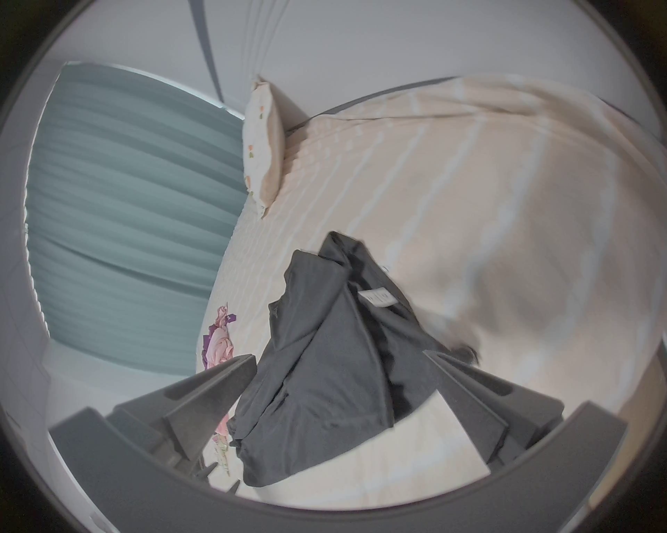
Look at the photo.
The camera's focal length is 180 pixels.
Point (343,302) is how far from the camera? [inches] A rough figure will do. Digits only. 8
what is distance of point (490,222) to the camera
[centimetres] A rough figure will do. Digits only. 11
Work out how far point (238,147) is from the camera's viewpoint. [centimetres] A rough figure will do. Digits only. 115
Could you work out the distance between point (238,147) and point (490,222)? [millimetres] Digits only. 1618
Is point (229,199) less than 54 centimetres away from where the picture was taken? No.
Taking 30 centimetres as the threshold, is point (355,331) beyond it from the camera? No.
